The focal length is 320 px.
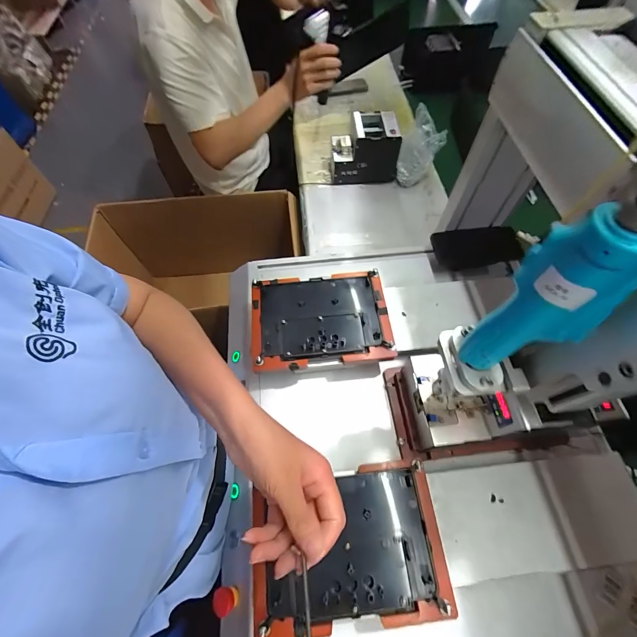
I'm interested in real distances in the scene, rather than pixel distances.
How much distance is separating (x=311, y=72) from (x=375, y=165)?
0.280 m

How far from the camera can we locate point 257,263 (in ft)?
2.081

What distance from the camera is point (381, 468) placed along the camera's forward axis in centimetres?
40.8

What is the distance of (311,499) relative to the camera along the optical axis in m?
0.279

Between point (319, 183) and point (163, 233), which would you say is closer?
point (319, 183)

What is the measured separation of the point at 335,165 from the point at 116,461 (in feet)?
2.963

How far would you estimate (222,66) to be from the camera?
0.879 metres

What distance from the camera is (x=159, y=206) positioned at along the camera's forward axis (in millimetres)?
1141

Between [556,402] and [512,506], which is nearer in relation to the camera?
[556,402]

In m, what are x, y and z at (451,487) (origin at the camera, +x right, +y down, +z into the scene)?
(0.179, 0.227, 0.428)

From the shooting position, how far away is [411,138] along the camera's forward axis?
2.995ft

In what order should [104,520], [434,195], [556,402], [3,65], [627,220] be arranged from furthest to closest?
[3,65] > [434,195] > [556,402] > [104,520] > [627,220]

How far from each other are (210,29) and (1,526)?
1.012 metres

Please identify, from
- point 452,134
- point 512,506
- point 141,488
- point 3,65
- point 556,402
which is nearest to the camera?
point 141,488

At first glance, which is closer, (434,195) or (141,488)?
(141,488)

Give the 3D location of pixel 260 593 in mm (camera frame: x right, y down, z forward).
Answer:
(-64, 305, 355)

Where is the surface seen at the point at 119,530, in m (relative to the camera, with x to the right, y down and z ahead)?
(-0.131, 0.140, 0.211)

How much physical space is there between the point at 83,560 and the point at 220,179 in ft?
3.742

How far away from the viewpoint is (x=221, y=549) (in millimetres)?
431

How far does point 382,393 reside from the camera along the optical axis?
51.4cm

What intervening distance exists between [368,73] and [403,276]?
1001 mm

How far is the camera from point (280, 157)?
1.285m

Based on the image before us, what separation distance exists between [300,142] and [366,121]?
0.725 ft
